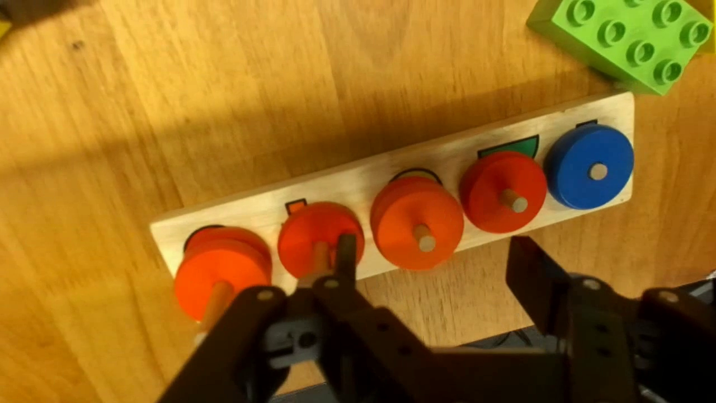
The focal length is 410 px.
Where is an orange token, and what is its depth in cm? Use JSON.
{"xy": [417, 215], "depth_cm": 15.8}
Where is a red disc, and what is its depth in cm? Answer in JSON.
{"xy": [302, 235], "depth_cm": 16.6}
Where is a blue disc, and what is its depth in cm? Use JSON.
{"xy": [589, 173], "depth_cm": 16.7}
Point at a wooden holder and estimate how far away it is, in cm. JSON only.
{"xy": [358, 183], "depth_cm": 17.1}
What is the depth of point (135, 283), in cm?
18.8
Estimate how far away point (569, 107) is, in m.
0.172
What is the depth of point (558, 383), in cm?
8.6
